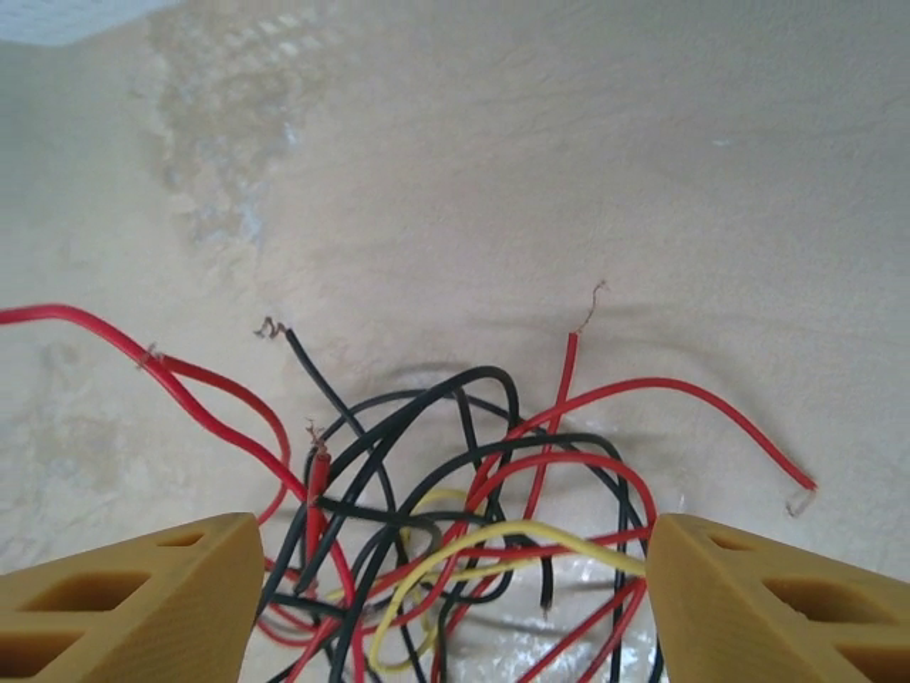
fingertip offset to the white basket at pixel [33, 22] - 18.4 centimeters to the left / 8.6 centimeters up / 20.6 centimeters forward.
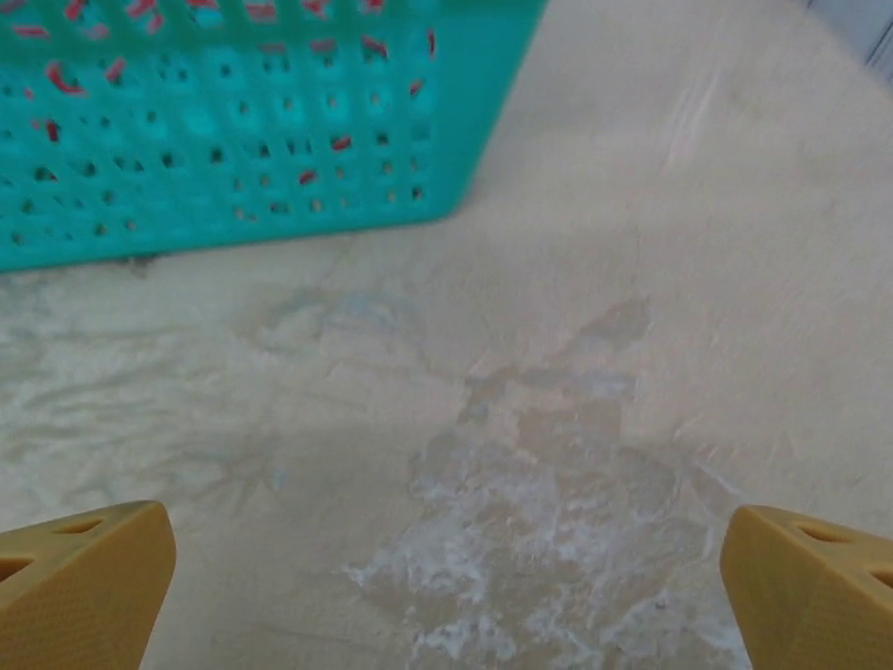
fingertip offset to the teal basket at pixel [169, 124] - 6.6 centimeters to the left / 5.8 centimeters up / 6.6 centimeters forward.
